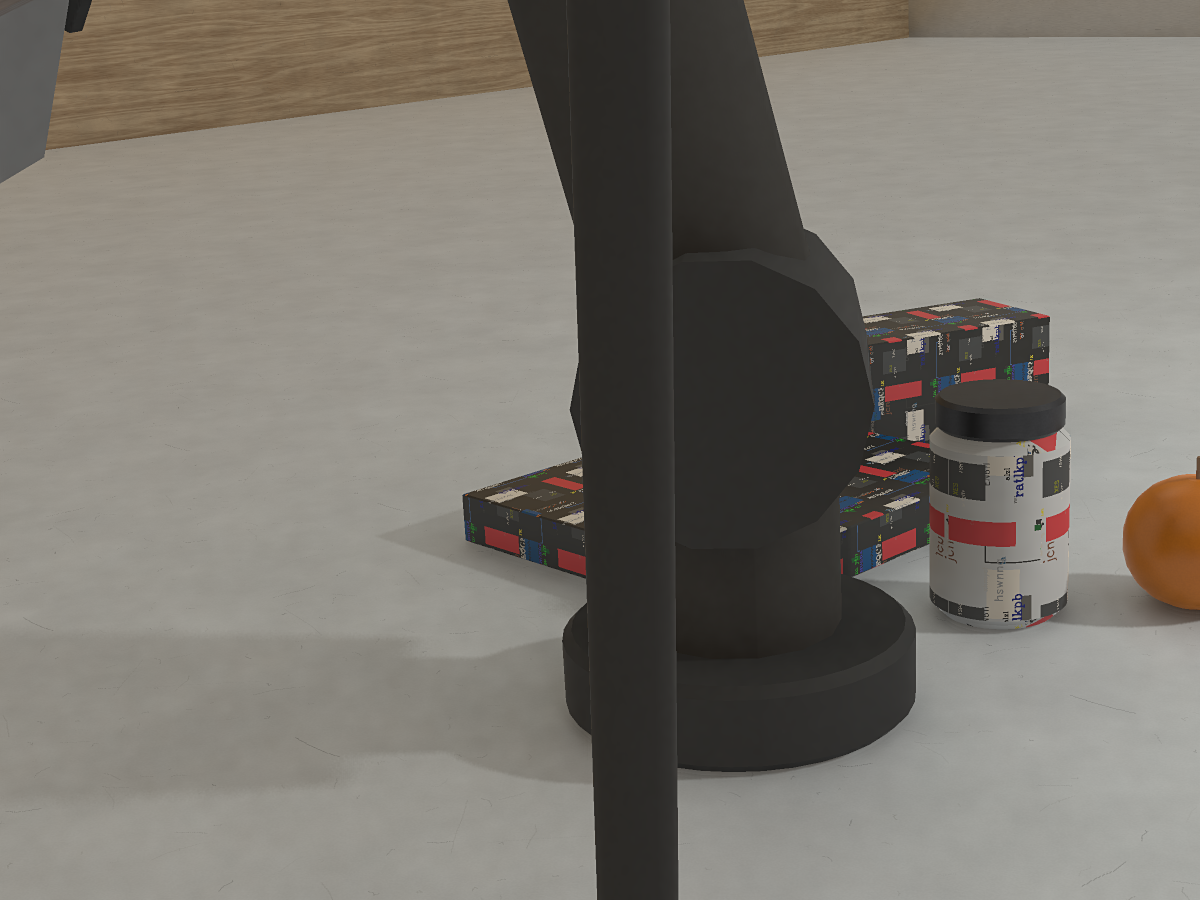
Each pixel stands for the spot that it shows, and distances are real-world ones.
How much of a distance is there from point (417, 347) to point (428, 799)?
792mm

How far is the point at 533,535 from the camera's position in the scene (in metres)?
0.91

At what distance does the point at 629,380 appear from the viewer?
21.7 centimetres

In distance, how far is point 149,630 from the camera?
2.789 feet

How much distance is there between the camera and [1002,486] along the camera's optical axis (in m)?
0.77

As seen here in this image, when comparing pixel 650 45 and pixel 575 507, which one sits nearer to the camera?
pixel 650 45

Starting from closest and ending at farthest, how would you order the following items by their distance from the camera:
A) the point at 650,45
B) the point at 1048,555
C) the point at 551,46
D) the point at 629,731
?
the point at 650,45
the point at 629,731
the point at 551,46
the point at 1048,555

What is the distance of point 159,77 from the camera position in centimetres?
329.6

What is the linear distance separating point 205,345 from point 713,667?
89.1cm

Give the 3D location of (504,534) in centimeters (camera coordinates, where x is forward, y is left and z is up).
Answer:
(92.6, 5.0, -4.4)

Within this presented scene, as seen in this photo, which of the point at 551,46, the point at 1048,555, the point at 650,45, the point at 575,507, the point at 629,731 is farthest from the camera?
the point at 575,507

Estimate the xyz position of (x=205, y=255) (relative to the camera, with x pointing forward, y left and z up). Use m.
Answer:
(1.928, 0.426, 0.210)

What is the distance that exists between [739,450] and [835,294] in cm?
7.1

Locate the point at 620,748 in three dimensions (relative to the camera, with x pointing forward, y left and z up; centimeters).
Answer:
(24.1, -0.3, -4.0)

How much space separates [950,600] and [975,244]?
3.287 ft

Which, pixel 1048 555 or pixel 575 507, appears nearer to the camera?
pixel 1048 555

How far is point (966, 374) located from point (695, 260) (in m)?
0.46

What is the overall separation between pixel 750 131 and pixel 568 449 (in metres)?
0.48

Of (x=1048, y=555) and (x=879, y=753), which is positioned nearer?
(x=879, y=753)

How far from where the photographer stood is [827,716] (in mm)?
669

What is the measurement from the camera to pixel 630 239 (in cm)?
21.0

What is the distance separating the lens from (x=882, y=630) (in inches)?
27.92

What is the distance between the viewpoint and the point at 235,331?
152.4cm
